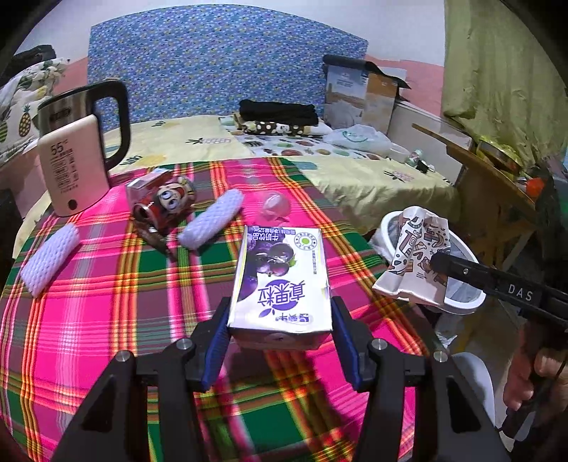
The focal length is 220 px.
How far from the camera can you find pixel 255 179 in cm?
40.1

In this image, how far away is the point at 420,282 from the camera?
169mm

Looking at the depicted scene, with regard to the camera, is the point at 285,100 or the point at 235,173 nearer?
the point at 235,173

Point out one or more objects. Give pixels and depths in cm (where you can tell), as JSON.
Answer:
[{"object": "bin", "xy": [387, 227]}, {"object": "plaid tablecloth", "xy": [107, 302], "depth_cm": 16.6}, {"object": "electric kettle", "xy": [75, 156]}, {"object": "red cartoon can", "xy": [163, 206], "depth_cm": 23.6}, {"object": "clear plastic cup", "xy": [273, 206]}]

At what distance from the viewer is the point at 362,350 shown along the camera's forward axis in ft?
0.239

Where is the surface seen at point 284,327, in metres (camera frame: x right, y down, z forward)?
(0.002, 0.038, 0.095)

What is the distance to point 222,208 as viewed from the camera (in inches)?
10.51

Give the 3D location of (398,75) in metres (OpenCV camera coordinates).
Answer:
(0.846, -1.215, 1.037)

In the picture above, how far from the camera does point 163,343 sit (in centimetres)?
15.5

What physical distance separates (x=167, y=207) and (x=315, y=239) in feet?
0.646

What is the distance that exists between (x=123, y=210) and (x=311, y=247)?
31.5 cm

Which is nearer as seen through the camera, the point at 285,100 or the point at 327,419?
the point at 327,419

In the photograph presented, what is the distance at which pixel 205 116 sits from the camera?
113.3 centimetres

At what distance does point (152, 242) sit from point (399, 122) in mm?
1559

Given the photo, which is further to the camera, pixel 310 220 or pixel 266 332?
pixel 310 220

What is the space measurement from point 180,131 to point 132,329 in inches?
41.86

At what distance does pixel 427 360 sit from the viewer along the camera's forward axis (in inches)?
2.58

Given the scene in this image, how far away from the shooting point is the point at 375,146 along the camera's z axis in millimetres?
1002
